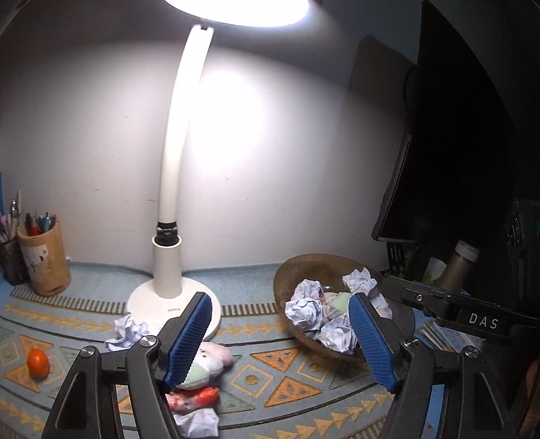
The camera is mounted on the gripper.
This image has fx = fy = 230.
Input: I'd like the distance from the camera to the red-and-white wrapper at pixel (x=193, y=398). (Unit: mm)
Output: ~175 mm
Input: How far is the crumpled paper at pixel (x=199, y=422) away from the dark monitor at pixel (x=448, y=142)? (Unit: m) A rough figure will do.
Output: ~0.59 m
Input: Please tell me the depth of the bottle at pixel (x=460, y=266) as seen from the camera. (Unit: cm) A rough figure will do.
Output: ~41 cm
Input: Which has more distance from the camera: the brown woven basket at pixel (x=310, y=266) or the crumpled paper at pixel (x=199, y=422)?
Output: the brown woven basket
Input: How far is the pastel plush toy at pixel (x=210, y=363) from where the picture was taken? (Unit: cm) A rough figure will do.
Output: ~22 cm
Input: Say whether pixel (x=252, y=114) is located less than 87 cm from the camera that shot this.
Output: yep
